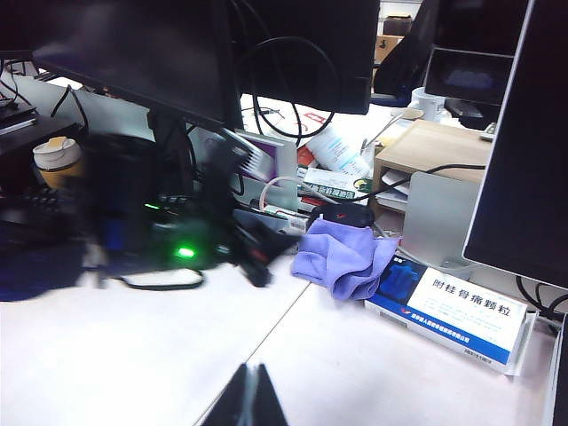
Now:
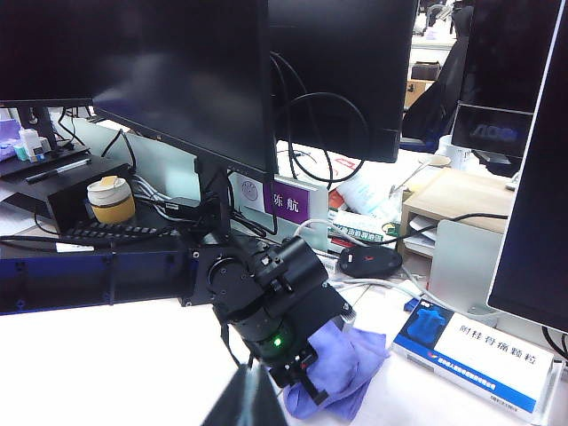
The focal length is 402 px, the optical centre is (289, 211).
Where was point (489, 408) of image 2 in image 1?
[463, 362]
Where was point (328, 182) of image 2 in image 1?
[297, 138]
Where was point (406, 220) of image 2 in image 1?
[378, 175]
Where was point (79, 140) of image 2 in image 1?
[24, 99]
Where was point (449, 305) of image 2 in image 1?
[422, 260]
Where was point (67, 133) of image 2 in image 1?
[10, 91]
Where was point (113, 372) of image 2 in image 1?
[69, 345]
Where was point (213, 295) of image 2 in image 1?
moved
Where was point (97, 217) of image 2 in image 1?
[47, 183]
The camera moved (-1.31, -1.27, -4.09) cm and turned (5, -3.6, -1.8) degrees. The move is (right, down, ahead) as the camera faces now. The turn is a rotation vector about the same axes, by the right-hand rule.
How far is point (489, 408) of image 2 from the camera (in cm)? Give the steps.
Same point in image 1: (463, 362)
Lens distortion: small
Corrected for the turn = (463, 362) rotated by (-5, 3.6, 1.8) degrees = (496, 415)
Disparity in x = 496 - 489 = 7 px, too small to triangulate
Depth ≈ 51.4 cm
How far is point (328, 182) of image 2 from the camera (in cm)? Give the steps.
Same point in image 1: (297, 138)
Lens distortion: small
Corrected for the turn = (297, 138) rotated by (-5, 3.6, 1.8) degrees = (324, 174)
Disparity in y = 174 - 182 = -8 px, too small to triangulate
Depth ≈ 81.9 cm
